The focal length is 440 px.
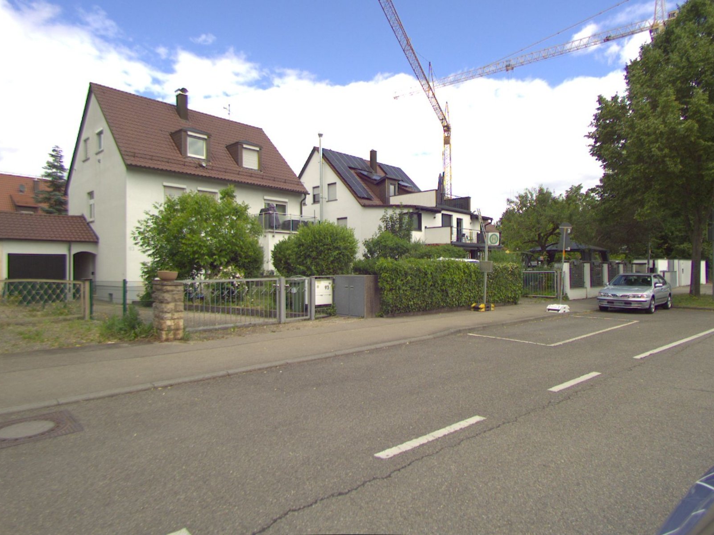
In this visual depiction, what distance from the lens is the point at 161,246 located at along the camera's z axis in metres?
17.2

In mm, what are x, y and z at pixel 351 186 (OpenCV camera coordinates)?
(-436, -5912, 33534)

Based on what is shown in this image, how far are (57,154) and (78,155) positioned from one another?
11.2 metres

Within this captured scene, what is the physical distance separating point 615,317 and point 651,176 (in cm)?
1091

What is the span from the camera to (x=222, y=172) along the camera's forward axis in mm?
24192

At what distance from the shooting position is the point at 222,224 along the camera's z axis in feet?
53.5

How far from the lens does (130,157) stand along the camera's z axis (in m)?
20.7

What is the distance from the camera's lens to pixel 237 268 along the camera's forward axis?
18024 millimetres

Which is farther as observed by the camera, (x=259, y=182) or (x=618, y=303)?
(x=259, y=182)

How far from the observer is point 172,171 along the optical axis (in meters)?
21.8

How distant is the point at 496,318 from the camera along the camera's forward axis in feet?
40.0

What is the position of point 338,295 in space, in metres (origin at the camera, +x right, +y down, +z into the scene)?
(-0.53, 0.75, 12.41)

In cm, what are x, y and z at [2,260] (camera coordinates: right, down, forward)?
(-1652, -31, 2058)

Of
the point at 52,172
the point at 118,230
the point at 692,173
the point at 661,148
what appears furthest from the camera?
the point at 52,172

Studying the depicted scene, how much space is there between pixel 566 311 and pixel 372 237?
14.1 m

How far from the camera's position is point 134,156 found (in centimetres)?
2092

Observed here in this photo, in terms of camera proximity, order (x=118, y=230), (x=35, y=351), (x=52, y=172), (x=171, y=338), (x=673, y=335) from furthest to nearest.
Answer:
(x=52, y=172) > (x=118, y=230) > (x=673, y=335) > (x=171, y=338) > (x=35, y=351)

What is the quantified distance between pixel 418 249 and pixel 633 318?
12345 millimetres

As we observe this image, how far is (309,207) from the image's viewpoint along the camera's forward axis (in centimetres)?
3673

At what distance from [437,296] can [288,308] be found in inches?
175

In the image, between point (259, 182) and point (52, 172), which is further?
point (52, 172)

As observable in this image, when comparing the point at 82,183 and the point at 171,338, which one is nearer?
the point at 171,338

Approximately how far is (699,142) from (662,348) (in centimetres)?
1339
